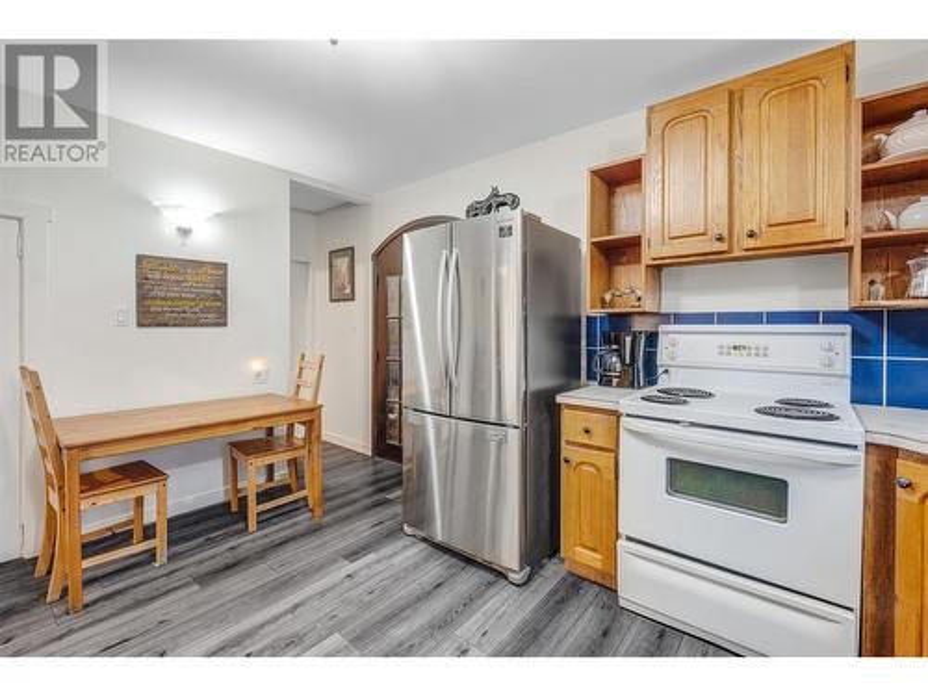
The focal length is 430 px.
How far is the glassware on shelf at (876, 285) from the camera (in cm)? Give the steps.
Endpoints: (875, 273), (876, 301)
Actual size ≈ 12.3 cm
Size in pixels = sqrt((876 - 875)^2 + (301 - 273)^2) = 28 px
Depth = focal length * actual size / size in pixels = 430 * 12.3 / 28 = 188.9 cm
